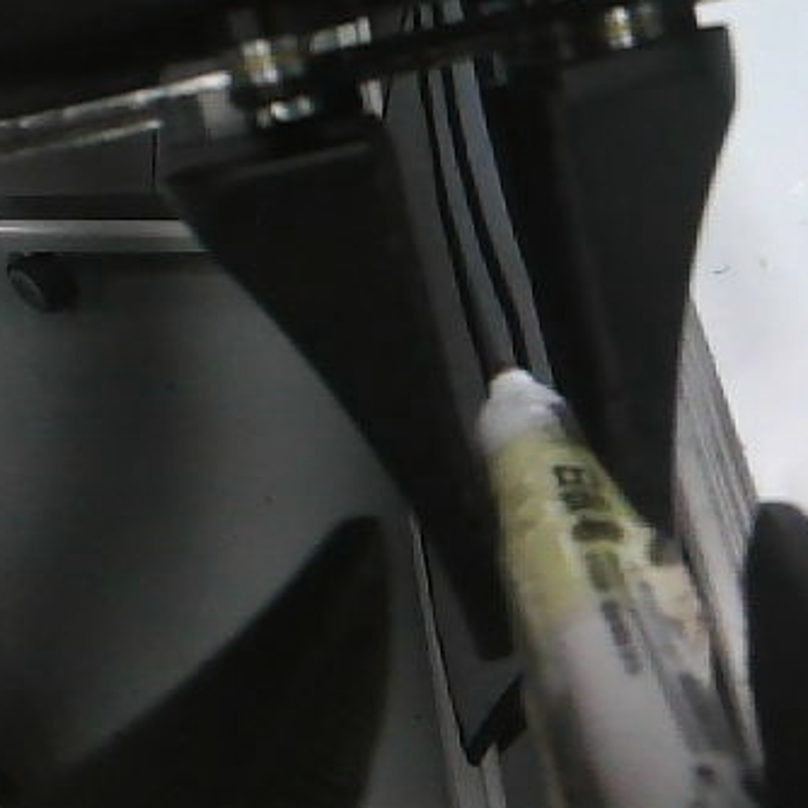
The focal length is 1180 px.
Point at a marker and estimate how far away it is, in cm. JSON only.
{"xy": [622, 702], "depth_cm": 10.8}
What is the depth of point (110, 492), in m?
1.209
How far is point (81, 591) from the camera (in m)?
1.163
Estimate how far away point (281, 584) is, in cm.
115.6
